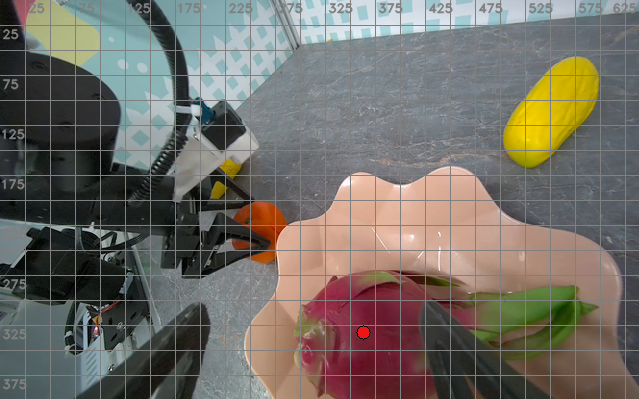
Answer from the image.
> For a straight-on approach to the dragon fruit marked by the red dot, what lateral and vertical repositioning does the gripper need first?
1.2 inches right and 1.9 inches down
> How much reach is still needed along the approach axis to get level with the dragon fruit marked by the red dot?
1.0 inches
